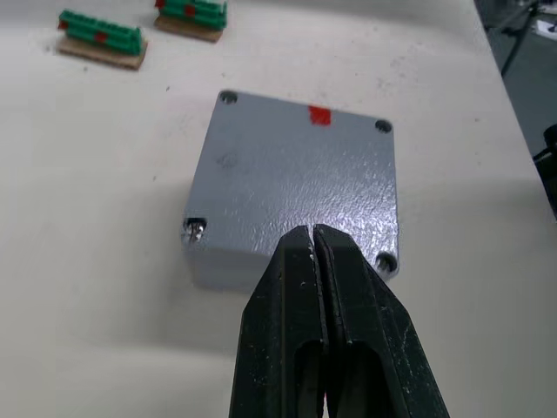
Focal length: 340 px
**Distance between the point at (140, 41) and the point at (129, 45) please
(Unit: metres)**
0.009 metres

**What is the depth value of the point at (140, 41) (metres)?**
0.214 metres

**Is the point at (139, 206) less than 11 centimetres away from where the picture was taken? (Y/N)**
N

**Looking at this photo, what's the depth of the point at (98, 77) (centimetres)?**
21.0 centimetres

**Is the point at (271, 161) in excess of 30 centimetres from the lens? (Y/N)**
N

